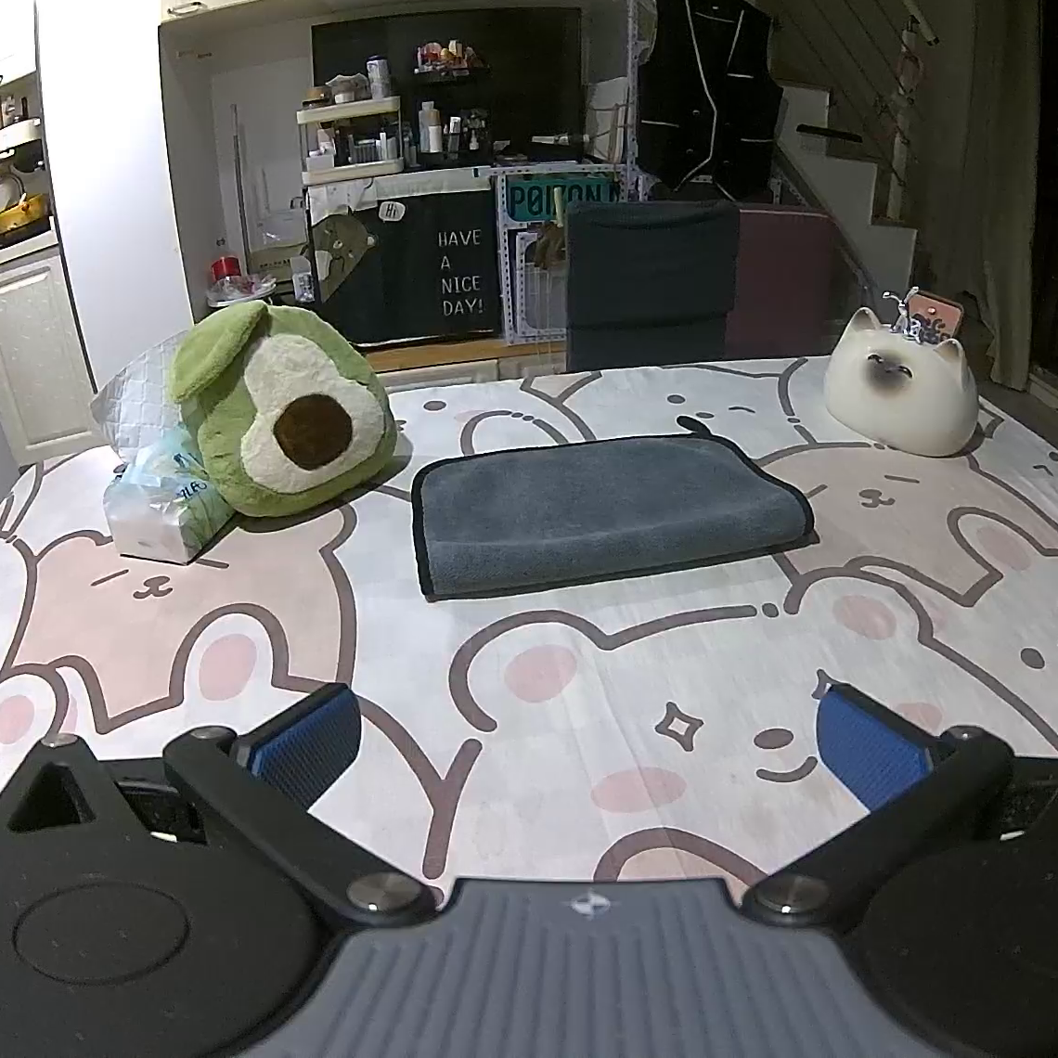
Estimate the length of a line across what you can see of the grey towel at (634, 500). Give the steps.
Real size ≈ 29.8 cm
Edges: (415, 537), (773, 477)
Apparent size = √((773 − 415)² + (537 − 477)²) = 363 px
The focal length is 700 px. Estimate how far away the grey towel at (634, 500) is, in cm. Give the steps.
Distance from the camera = focal length × real size / apparent size = 700 × 29.8 / 363 = 57.5 cm
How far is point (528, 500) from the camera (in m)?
0.56
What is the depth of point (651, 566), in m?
0.50
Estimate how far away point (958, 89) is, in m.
2.33
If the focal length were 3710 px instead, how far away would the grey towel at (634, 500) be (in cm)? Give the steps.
Distance from the camera = focal length × real size / apparent size = 3710 × 29.8 / 363 = 304.6 cm
